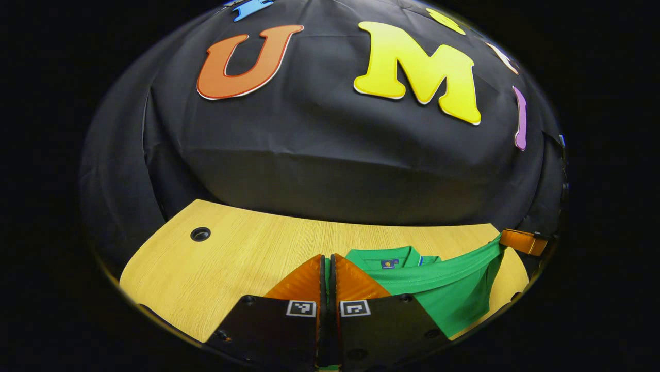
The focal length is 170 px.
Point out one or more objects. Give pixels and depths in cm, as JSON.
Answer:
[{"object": "desk", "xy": [247, 252], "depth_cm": 26.2}]

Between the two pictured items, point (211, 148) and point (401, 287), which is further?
point (211, 148)

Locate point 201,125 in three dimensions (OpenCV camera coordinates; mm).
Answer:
(-321, -185, 292)

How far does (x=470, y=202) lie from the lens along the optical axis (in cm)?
36.7

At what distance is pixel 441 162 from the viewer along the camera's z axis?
0.294 m

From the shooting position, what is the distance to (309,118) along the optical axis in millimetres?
289

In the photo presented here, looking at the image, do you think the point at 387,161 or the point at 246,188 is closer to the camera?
the point at 387,161

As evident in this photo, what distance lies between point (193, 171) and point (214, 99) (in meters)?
0.231

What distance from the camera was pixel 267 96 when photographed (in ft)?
0.901

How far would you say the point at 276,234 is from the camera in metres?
0.324

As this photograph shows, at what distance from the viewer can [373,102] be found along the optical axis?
26.4 centimetres

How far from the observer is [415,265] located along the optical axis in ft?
0.824

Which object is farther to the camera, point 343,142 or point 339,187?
point 339,187

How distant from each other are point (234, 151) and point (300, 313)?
372mm

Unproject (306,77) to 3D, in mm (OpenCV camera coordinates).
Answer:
(-44, -254, 256)

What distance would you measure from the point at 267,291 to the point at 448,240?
0.420 meters

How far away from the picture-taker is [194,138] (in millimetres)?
305
